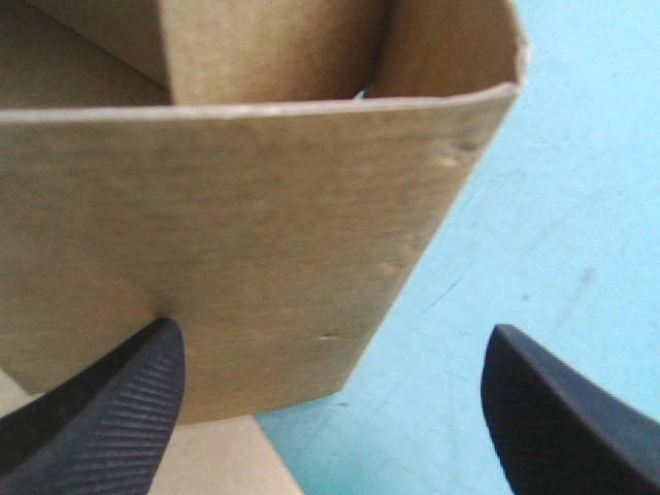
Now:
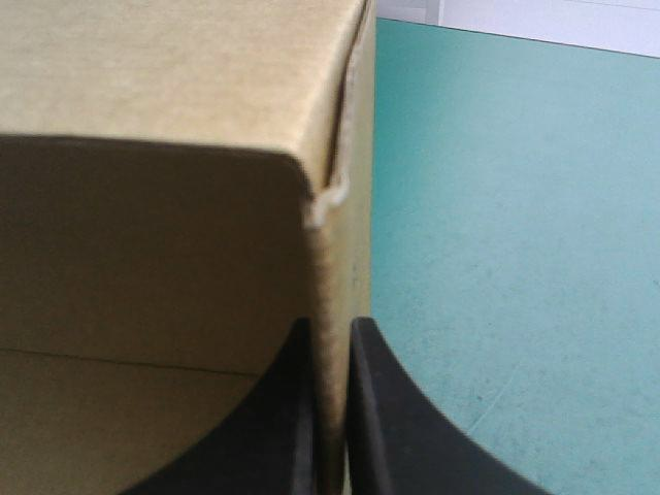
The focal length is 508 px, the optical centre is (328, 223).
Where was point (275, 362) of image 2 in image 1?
on the gripper
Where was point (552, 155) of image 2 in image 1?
out of view
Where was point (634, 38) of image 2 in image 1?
out of view
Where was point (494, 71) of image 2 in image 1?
out of view
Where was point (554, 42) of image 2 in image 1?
out of view
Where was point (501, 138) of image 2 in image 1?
out of view
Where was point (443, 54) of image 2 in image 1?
out of view
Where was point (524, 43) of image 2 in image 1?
out of view
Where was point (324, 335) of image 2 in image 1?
moved
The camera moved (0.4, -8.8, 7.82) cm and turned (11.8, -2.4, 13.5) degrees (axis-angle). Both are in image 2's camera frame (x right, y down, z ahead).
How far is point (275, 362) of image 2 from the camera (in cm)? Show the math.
In image 1: it moves with the camera, so can't triangulate
Depth ≈ 9.7 cm
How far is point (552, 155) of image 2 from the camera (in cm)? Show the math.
In image 1: out of view, so can't triangulate
Depth ≈ 31.4 cm
